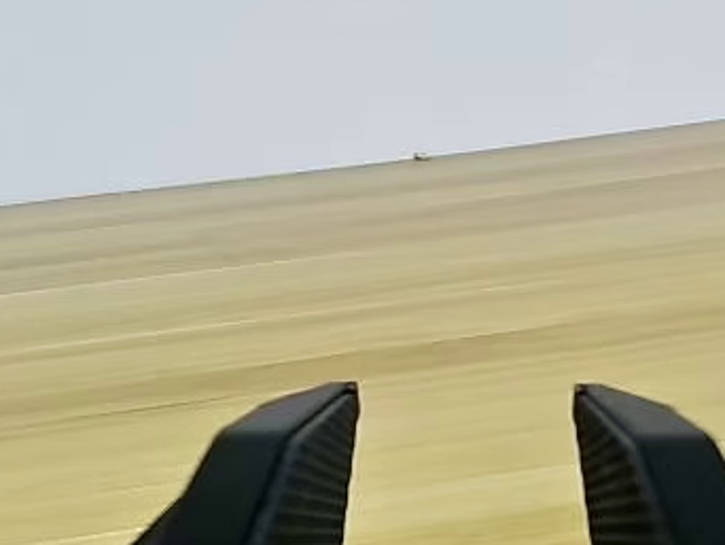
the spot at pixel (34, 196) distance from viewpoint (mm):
772
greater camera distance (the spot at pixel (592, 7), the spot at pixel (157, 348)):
spot at pixel (592, 7)
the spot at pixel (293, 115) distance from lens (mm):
732
